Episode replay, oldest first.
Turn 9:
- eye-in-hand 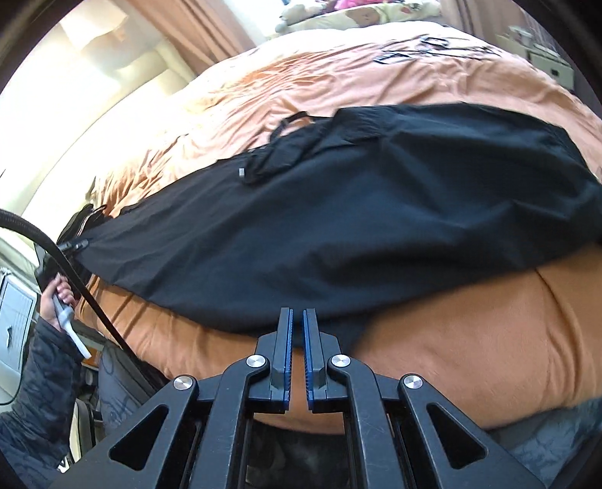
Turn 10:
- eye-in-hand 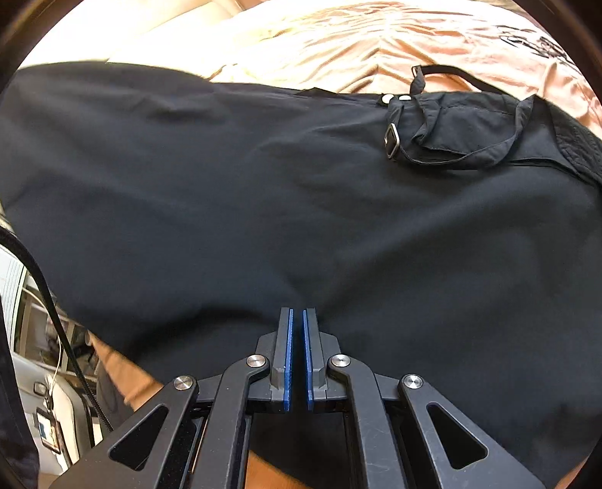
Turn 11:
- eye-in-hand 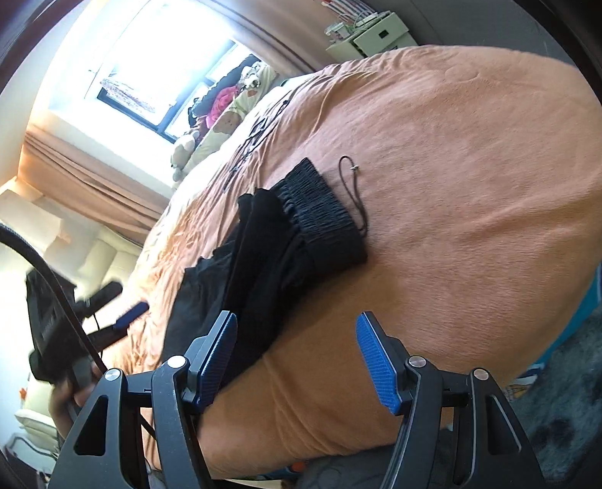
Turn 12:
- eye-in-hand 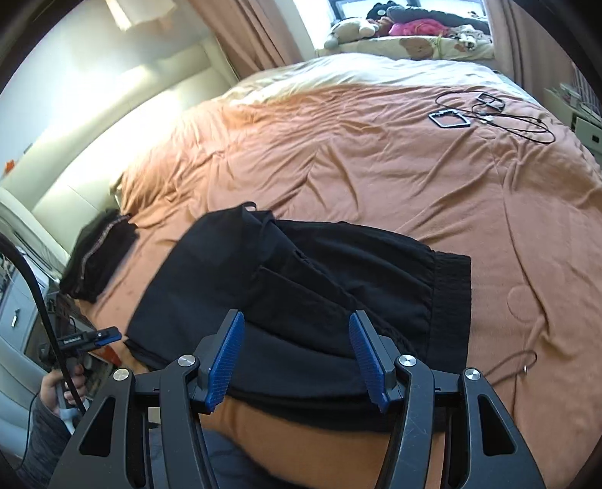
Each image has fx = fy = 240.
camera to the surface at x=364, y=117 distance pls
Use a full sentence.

The surface at x=364, y=117 has a depth from the camera of 600 mm.

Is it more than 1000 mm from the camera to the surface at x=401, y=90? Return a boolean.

False

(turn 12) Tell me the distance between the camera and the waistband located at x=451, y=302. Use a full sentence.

In camera coordinates, the waistband located at x=451, y=302 has a depth of 215 mm.

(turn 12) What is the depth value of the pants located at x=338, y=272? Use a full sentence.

The image puts the pants located at x=338, y=272 at a depth of 293 mm.

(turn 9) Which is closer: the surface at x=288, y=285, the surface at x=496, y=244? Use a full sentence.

The nearer to the camera, of the surface at x=288, y=285 and the surface at x=496, y=244, is the surface at x=496, y=244.

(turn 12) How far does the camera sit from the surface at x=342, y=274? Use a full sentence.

Judging by eye, the surface at x=342, y=274 is 289 mm from the camera.

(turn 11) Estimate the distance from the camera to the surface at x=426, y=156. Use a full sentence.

In camera coordinates, the surface at x=426, y=156 has a depth of 197 mm.

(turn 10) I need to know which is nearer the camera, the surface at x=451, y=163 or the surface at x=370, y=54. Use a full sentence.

Comparing the surface at x=451, y=163 and the surface at x=370, y=54, the smaller distance from the camera belongs to the surface at x=451, y=163.

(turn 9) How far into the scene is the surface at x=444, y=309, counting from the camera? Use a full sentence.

The depth of the surface at x=444, y=309 is 164 mm.

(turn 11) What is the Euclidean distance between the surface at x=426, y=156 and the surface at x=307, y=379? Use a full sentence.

The segment joining the surface at x=426, y=156 and the surface at x=307, y=379 has a length of 230 mm.

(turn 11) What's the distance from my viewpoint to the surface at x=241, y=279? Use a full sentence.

The distance from the camera to the surface at x=241, y=279 comes out to 230 mm.

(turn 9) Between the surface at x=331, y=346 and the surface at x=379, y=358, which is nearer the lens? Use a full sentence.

From the camera's viewpoint, the closer of the surface at x=379, y=358 and the surface at x=331, y=346 is the surface at x=331, y=346.

